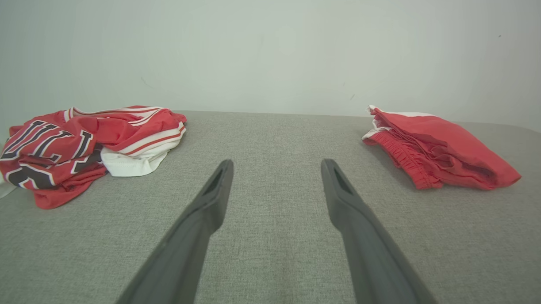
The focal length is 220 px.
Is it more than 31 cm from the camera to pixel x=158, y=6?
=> yep
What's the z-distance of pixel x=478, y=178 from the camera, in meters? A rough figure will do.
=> 0.25
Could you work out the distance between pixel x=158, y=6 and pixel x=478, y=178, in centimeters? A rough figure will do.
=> 71
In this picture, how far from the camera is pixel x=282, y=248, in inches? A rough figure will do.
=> 8
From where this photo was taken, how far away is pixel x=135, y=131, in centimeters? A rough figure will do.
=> 30
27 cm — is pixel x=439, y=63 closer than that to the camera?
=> nope
